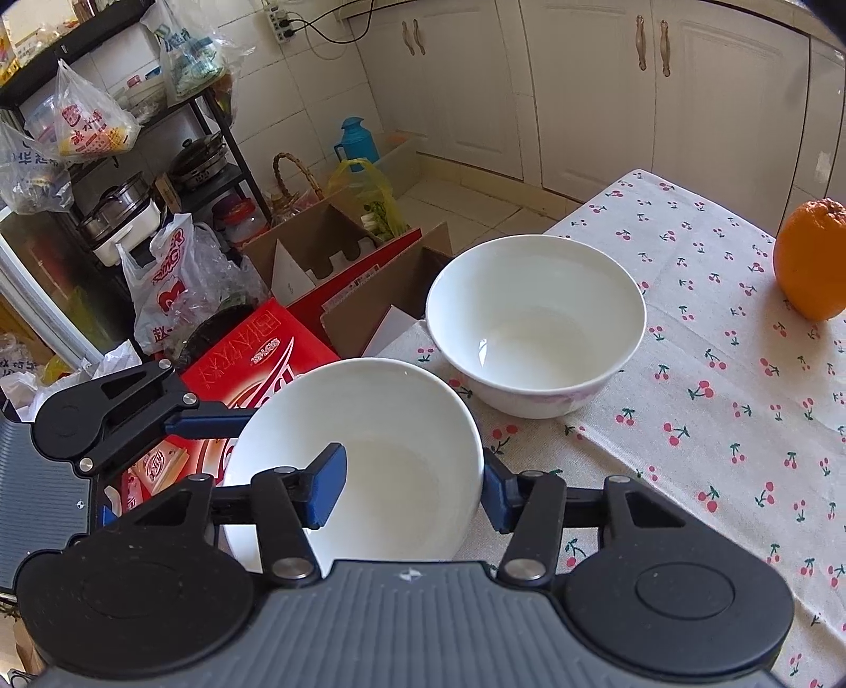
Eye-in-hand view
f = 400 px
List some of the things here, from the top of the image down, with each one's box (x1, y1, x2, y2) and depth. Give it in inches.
1. white cabinet: [522, 0, 655, 201], 27.1 in
2. white cabinet: [358, 0, 522, 179], 43.0 in
3. blue thermos jug: [334, 117, 380, 163], 52.3 in
4. metal cooking pot: [169, 132, 227, 190], 40.9 in
5. wicker basket: [268, 152, 324, 225], 41.6 in
6. yellow plastic bag: [327, 158, 409, 241], 44.2 in
7. metal cooking pot: [79, 173, 150, 241], 32.7 in
8. brown cardboard box: [242, 190, 379, 288], 36.5 in
9. white plastic bag: [117, 214, 266, 355], 36.0 in
10. brown cardboard box: [320, 223, 452, 358], 27.5 in
11. red cardboard box: [121, 298, 338, 512], 19.8 in

